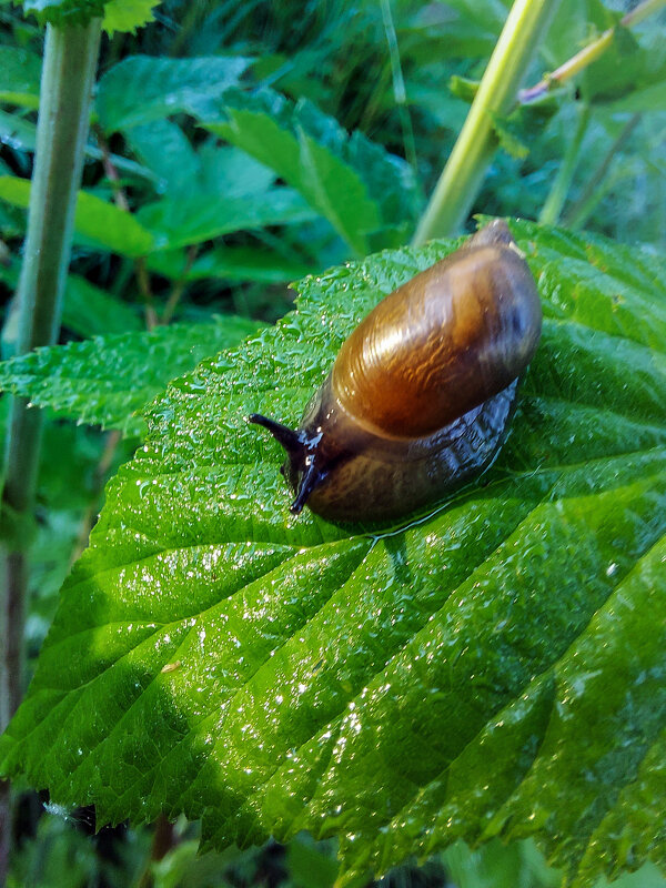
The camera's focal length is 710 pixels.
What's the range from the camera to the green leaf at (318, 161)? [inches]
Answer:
3.5 in
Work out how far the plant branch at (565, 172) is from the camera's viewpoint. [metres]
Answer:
0.094 m
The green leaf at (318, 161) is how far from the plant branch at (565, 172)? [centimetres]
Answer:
3.3 cm
